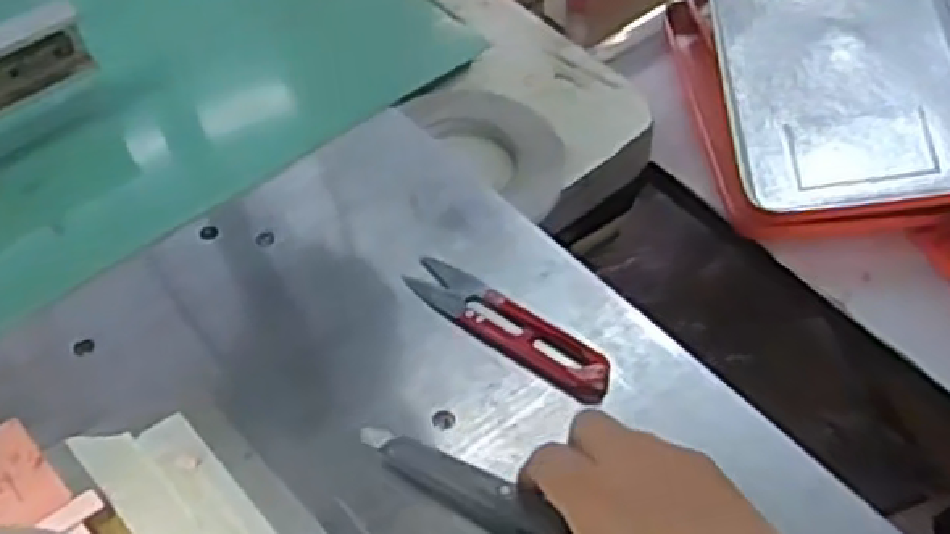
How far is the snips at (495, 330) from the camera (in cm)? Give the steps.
Edge pixels: (405, 276), (605, 398)
Physical span ~ 11.4 cm
Apparent span = sqrt((605 - 405)**2 + (398 - 276)**2) = 234 px
Focal length ~ 1090 px
Distance = focal length * physical span / apparent span = 1090 * 11.4 / 234 = 53.1 cm
